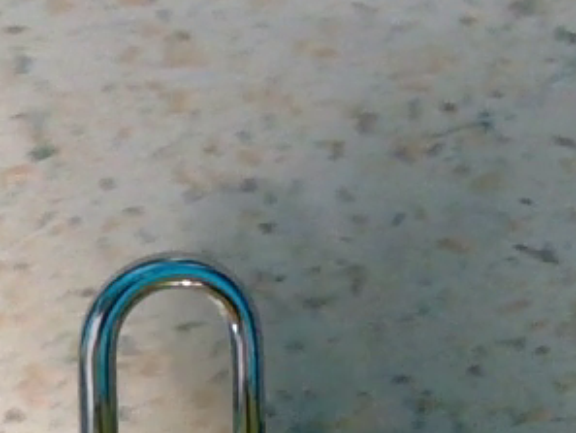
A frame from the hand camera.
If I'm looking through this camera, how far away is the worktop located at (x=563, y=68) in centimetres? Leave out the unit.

9.3

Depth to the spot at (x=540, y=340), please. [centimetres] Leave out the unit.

9.4

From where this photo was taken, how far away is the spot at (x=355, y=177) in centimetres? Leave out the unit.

9.6

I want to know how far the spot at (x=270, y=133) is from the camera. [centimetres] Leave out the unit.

9.7

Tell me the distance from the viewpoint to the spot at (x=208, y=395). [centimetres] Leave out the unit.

10.0

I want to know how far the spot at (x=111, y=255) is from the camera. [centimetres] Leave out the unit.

10.1

